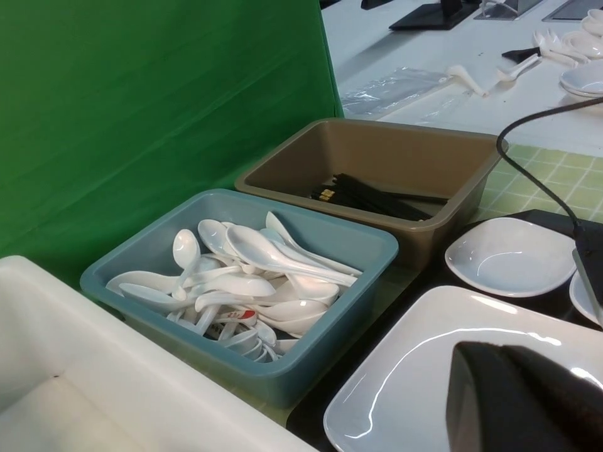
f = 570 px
Please tell me the depth of the point at (228, 111) as seen from the camera. Measure in inches. Digits only. -> 31.2
How far does the point at (53, 258) lie from the point of view of this shot, in inches? Digits only. -> 25.7
Which one is farther, camera-wise: the point at (143, 210) or the point at (397, 338)? -> point at (143, 210)
How much is the distance from the point at (95, 69) to the point at (53, 258), in inches? Digits only. -> 8.7
between the point at (247, 73) and the point at (409, 288) which is further from camera -> point at (247, 73)
